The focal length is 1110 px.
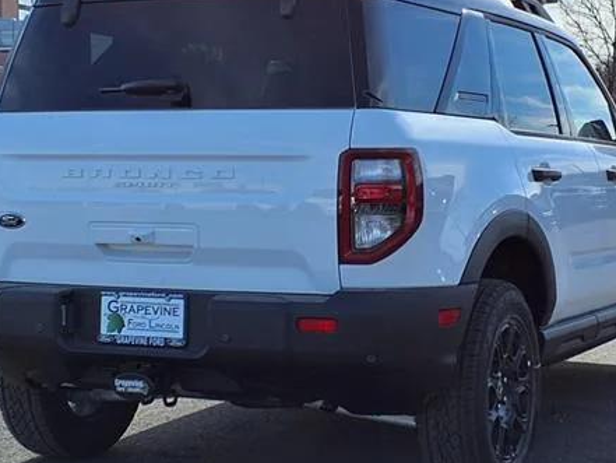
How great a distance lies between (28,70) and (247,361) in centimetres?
150

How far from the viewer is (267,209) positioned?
374 cm

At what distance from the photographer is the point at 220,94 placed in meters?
3.96

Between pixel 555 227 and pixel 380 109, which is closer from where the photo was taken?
pixel 380 109

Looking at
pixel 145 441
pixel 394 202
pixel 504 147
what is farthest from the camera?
pixel 145 441

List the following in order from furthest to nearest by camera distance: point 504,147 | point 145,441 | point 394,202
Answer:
point 145,441, point 504,147, point 394,202

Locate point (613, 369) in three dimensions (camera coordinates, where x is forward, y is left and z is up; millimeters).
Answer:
(6781, -1885, -853)

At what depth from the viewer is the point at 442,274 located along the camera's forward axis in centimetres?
375

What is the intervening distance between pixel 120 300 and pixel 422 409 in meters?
1.14

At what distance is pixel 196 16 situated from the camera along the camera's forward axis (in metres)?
4.08

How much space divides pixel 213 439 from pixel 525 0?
263 cm

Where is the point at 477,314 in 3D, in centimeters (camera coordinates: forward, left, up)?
(401, -61, -30)

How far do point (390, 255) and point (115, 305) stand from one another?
3.34ft

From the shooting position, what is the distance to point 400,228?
3.64 metres

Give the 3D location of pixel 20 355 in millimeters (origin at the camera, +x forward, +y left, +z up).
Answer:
(4071, 1043, -451)

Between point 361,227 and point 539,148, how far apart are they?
131cm

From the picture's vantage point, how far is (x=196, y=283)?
12.6 ft

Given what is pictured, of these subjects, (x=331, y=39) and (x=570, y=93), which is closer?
(x=331, y=39)

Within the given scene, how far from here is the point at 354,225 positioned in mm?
3636

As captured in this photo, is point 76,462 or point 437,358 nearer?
point 437,358

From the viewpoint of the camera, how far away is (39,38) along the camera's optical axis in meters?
4.34

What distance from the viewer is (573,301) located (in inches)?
194

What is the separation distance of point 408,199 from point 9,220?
5.03 feet
